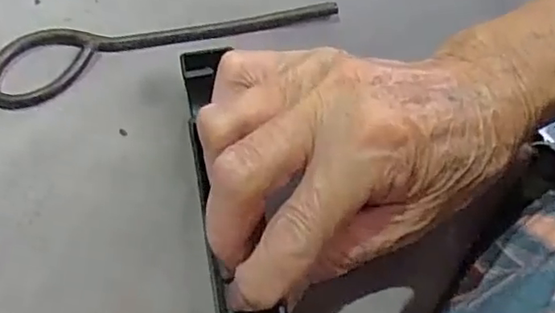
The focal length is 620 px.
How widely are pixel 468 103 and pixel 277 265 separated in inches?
3.56

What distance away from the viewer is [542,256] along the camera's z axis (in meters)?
0.27

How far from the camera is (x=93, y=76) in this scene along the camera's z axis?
1.021ft

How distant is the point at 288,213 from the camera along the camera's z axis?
0.670ft

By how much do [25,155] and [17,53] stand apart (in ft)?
0.20

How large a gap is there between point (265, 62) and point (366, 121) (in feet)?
0.20

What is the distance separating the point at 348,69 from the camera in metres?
0.21

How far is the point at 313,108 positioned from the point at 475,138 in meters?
0.06

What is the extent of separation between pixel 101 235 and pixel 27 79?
0.314ft

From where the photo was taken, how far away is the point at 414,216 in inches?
8.70

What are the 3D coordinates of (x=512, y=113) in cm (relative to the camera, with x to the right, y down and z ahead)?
(8.8, -1.6, 23.2)

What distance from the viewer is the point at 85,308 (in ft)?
0.82

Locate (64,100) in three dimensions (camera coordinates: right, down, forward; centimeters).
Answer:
(-10.4, -2.7, 30.3)

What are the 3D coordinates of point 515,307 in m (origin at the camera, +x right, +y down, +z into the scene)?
(0.099, 0.063, 0.257)

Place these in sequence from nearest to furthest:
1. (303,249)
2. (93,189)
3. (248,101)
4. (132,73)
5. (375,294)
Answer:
(303,249)
(248,101)
(375,294)
(93,189)
(132,73)

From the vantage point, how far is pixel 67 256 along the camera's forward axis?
0.26 m

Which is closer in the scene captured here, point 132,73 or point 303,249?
point 303,249

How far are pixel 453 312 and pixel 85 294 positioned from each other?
0.17 m

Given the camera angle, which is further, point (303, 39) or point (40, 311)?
point (303, 39)

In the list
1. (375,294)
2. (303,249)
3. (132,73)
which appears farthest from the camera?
(132,73)

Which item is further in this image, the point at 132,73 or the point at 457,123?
the point at 132,73

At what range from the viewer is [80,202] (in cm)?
27.2

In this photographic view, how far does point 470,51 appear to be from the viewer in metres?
0.25
